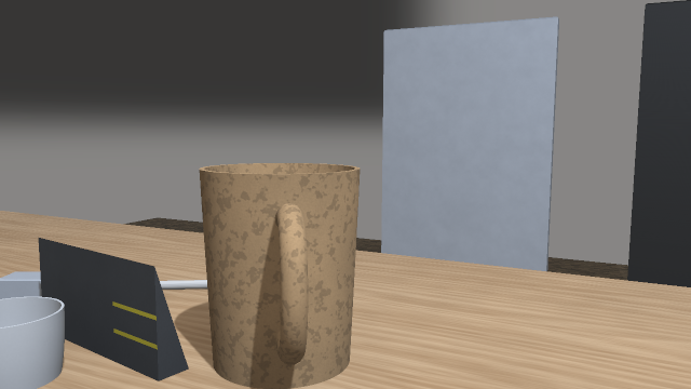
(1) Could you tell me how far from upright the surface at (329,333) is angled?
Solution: Around 3°
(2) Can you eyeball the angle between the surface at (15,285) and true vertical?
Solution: Around 3°
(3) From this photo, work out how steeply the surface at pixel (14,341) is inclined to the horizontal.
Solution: Around 88°
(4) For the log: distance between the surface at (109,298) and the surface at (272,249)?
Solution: Around 9.0 centimetres
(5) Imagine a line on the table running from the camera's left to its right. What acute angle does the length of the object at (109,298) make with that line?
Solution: Around 37°
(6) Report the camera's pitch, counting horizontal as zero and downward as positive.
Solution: Around 7°
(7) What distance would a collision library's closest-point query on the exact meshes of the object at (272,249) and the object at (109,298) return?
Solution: Around 1.1 centimetres
